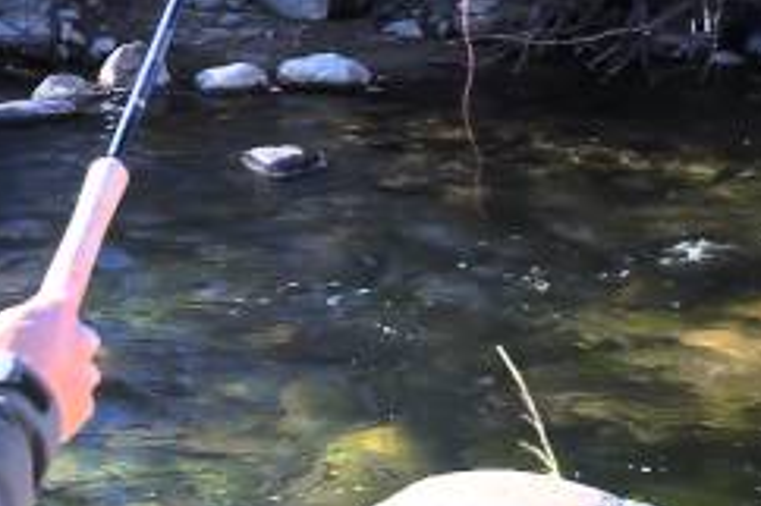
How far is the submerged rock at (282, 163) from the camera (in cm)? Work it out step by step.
Endpoints: (241, 164), (324, 158)
True size ≈ 38.3 cm
Size in pixels = √((324 − 241)² + (164 − 158)²) = 83 px
Focal length ≈ 1860 px
Depth = focal length × true size / size in pixels = 1860 × 38.3 / 83 = 858.3 cm
